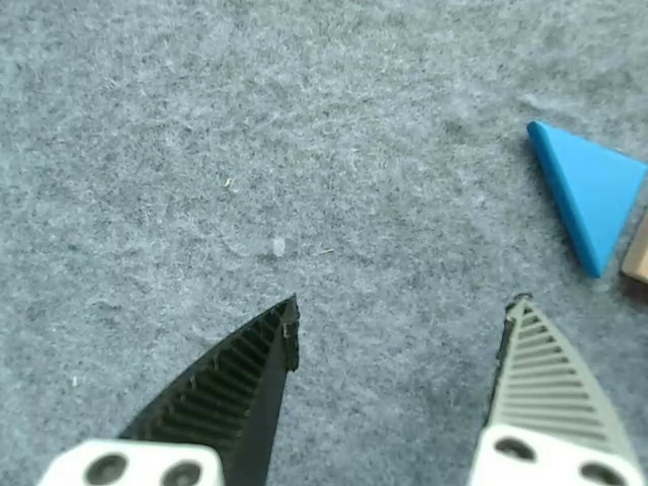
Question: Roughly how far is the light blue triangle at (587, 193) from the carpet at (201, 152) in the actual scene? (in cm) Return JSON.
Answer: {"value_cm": 11.4}

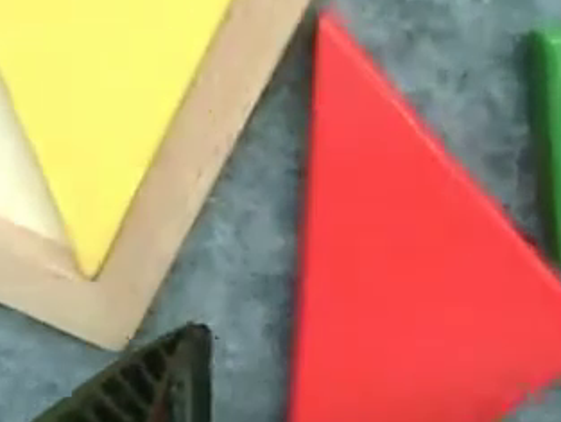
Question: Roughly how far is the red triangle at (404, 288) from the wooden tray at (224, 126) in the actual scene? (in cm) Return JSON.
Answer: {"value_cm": 3.5}

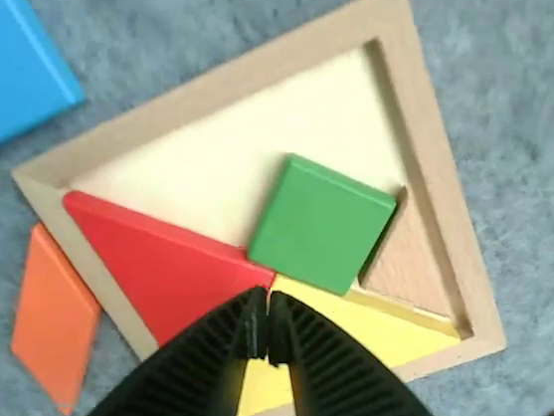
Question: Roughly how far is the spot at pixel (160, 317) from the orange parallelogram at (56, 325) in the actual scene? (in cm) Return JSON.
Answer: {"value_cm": 3.6}

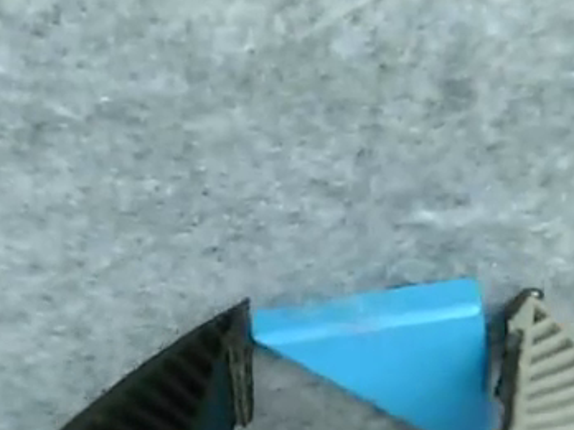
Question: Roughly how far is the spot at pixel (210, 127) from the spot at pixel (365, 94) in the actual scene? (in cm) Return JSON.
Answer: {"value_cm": 2.2}

